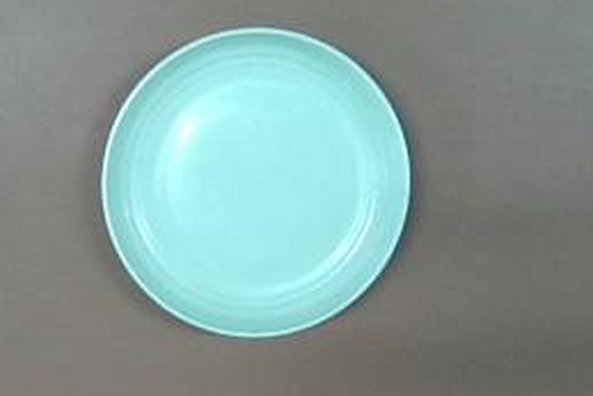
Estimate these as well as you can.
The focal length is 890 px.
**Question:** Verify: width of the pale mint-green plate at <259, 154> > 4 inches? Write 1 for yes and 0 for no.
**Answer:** 1

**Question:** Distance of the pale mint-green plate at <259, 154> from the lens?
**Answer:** 23.2 inches

